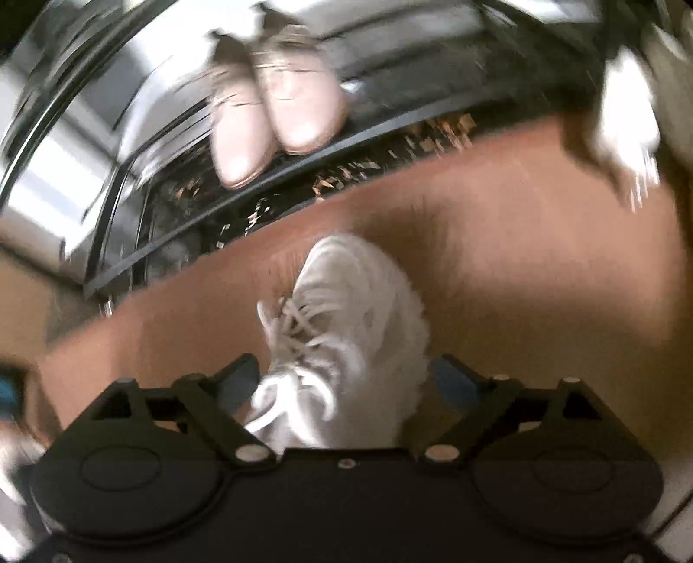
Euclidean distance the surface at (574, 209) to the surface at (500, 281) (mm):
112
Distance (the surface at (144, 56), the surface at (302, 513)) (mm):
1605
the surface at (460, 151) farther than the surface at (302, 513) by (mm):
264
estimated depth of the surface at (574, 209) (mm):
244
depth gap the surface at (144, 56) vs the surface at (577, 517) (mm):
884
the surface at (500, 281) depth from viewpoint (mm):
241
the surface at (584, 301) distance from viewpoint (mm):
212
